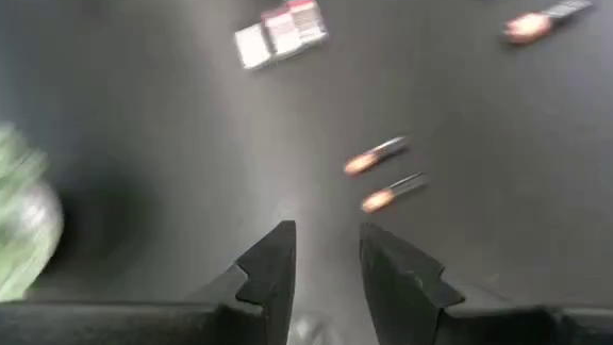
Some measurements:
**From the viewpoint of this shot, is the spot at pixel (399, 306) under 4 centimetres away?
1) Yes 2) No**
2) No

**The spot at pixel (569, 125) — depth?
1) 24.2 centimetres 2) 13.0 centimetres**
1) 24.2 centimetres

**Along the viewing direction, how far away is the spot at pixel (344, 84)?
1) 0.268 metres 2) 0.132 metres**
1) 0.268 metres

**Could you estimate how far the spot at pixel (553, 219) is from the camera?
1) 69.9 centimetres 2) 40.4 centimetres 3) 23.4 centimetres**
3) 23.4 centimetres

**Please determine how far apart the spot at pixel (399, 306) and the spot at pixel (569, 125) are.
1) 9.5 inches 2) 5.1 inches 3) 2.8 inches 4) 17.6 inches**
1) 9.5 inches

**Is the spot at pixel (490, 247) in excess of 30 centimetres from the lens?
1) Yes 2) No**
2) No

